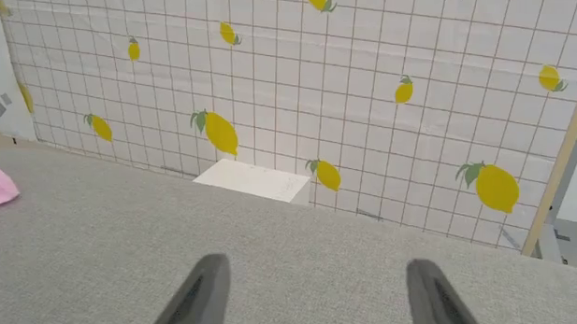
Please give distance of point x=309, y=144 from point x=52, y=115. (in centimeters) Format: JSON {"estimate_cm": 70.4}
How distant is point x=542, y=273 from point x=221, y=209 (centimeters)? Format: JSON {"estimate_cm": 29.5}
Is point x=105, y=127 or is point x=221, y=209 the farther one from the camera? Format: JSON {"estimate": "point x=105, y=127"}
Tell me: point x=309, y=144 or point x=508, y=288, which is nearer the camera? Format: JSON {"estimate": "point x=508, y=288"}
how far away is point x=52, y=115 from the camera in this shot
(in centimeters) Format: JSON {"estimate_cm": 123.4}
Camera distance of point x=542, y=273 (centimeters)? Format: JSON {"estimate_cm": 37.9}
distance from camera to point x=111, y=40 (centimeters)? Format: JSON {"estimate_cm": 106.9}
